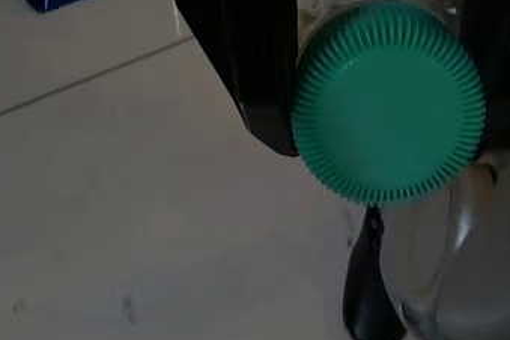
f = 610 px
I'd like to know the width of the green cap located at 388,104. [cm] 2.8
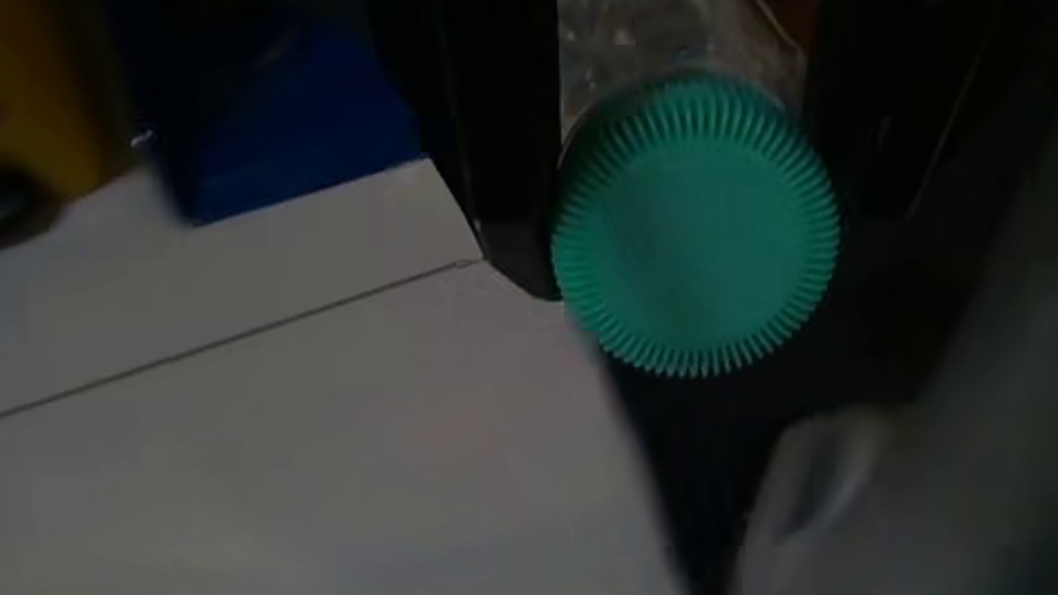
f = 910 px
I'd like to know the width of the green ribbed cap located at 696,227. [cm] 2.9
